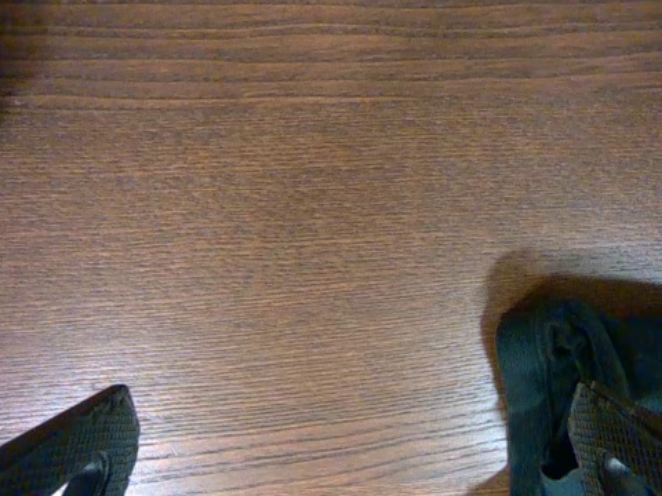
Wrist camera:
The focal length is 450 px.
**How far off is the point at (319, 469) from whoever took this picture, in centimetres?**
20.2 centimetres

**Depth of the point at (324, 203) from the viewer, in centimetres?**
17.4 centimetres

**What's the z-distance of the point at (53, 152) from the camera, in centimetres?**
17.0 centimetres

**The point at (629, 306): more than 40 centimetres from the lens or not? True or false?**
false

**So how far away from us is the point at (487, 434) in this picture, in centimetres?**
19.9 centimetres

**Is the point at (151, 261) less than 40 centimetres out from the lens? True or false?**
true

